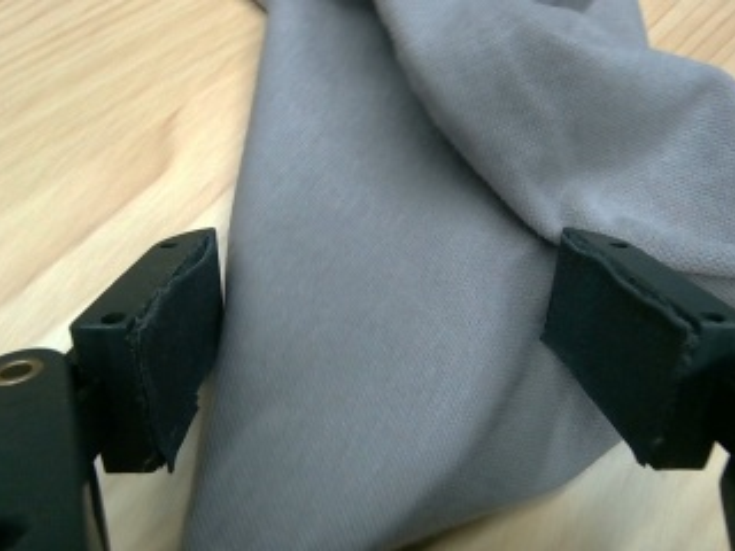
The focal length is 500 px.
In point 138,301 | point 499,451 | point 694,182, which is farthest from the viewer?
point 694,182

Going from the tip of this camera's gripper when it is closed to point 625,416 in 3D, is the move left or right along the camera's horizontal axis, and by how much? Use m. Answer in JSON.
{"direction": "right", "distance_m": 0.034}

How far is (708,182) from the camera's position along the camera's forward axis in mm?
116

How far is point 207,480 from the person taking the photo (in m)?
0.085

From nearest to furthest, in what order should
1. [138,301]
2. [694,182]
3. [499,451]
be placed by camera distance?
[138,301], [499,451], [694,182]

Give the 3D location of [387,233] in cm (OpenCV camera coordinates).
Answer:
(0.4, -0.9, 10.7)

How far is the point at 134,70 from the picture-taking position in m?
0.130

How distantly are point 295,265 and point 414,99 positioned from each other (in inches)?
2.17

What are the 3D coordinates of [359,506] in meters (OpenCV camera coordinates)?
(-0.001, 0.039, 0.085)

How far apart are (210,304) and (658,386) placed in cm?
7.3

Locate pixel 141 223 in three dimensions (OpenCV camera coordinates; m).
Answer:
(-0.052, -0.012, 0.113)

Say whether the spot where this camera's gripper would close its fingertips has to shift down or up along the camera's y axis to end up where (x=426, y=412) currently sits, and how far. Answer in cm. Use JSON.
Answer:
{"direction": "down", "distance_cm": 2.3}

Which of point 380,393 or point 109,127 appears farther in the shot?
point 109,127

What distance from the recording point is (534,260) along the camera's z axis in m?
0.107

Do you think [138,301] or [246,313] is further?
[246,313]

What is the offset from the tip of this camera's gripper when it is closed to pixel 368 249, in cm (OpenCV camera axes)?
(-0.7, -0.8, -0.6)

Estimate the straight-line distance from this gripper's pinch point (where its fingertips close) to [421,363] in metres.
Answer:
0.022

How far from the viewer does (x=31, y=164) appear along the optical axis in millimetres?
117

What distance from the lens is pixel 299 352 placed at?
95mm

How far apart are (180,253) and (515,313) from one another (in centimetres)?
6.5

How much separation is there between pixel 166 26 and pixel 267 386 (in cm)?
10.7

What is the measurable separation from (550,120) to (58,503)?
11.4 centimetres

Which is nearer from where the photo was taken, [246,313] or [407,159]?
[246,313]

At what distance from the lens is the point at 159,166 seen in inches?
4.70

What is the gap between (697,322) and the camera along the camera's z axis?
67 millimetres

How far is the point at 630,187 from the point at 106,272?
12.0 cm

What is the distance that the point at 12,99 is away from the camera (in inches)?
4.84
